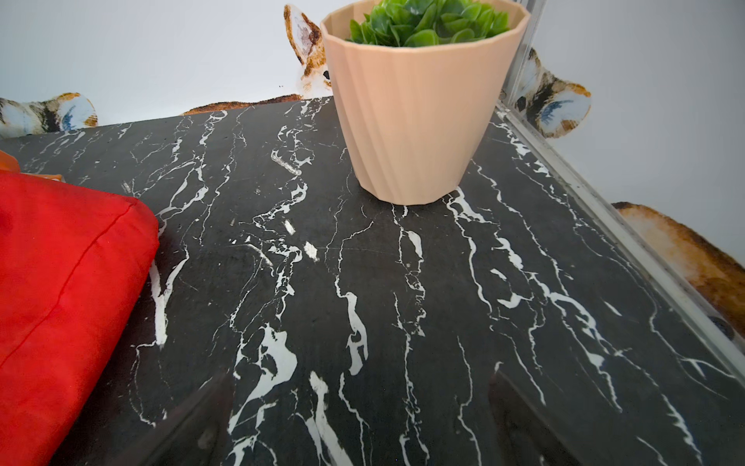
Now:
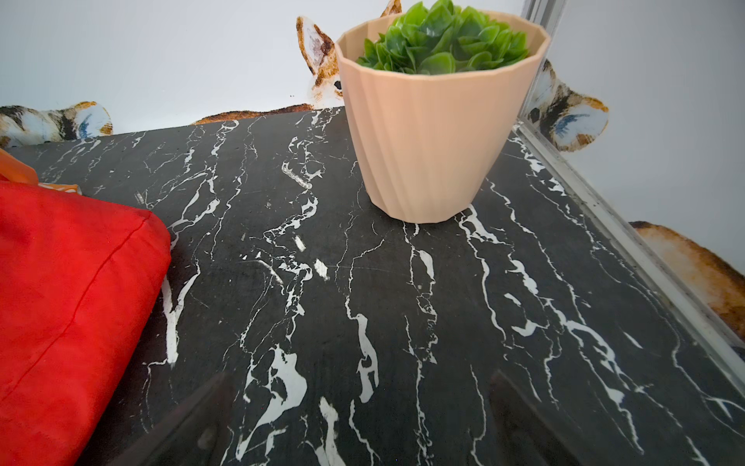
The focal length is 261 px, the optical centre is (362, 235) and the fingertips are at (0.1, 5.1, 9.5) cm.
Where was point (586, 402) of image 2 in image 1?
[568, 367]
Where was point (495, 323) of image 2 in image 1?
[482, 297]
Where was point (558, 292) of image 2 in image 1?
[542, 266]
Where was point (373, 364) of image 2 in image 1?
[362, 338]
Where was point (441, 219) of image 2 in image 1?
[429, 200]
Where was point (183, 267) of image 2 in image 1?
[172, 253]
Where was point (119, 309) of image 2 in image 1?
[106, 292]
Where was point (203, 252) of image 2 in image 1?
[191, 237]
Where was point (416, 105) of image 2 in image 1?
[400, 80]
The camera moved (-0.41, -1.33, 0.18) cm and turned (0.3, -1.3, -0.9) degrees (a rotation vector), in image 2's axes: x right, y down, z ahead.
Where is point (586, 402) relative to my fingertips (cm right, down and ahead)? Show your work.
In image 1: (568, 367)
Lens distortion: small
Without the rotation = (568, 367) rotated by (-0.3, 1.3, 0.9) degrees = (576, 375)
Disparity in y = 375 − 402 = -27 px
Pixels from centre = 375 − 235 = 140 px
Depth = (focal length × move down − pixels from centre × move ahead) ÷ disparity = (261 × (-1.33) − 140 × 0.18) ÷ (-27) = (-347.13 − 25.2) ÷ (-27) = -372.33 ÷ (-27) = 13.8 cm
Right of the camera ≈ 11.9 cm
Down from the camera ≈ 8.2 cm
Offset = (right, down, depth) − fingertips = (11.9, 8.2, 13.8) − (0.1, 5.1, 9.5) = (11.8, 3.1, 4.3) cm
Would the fingertips close on that exact spot? no
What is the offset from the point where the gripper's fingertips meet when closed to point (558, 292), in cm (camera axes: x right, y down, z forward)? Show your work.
In image 1: (542, 266)
Lens distortion: small, but non-square pixels can throw off triangulation
Depth by eye ≈ 18.6 cm
Right of the camera ≈ 14.1 cm
Down from the camera ≈ 3.7 cm
Offset = (right, down, depth) − fingertips = (14.1, 3.7, 18.6) − (0.1, 5.1, 9.5) = (14.0, -1.4, 9.1) cm
Would the fingertips close on that exact spot? no
